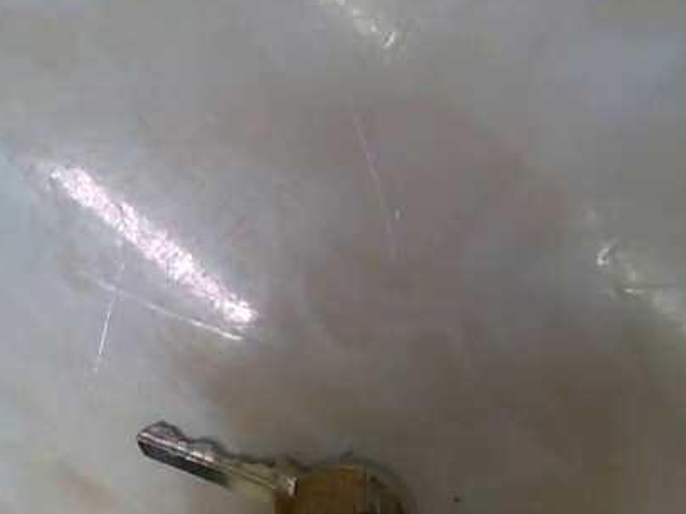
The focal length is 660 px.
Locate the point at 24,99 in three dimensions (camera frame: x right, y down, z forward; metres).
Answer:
(-0.040, -0.020, 0.087)

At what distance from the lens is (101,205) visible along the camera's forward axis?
0.289 ft

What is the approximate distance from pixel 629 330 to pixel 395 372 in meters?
0.030

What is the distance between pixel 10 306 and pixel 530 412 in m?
0.072

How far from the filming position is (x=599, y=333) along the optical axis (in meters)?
0.080

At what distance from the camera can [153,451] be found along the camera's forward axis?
9.3 centimetres

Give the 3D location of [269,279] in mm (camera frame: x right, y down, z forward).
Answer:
(-9, 3, 86)

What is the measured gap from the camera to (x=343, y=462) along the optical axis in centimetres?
8.9

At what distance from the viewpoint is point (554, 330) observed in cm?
8.0

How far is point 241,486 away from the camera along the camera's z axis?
0.091 meters

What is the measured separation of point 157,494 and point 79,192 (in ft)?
0.145

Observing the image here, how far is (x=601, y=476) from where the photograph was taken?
0.273 ft

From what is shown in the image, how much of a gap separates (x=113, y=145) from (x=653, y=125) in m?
0.065

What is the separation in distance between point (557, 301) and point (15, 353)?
0.075 m

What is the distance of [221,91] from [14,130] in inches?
1.11

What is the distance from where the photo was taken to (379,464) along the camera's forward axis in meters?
0.088

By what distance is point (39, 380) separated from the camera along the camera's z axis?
9.5 centimetres

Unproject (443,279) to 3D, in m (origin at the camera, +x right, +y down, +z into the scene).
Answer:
(0.012, 0.003, 0.082)
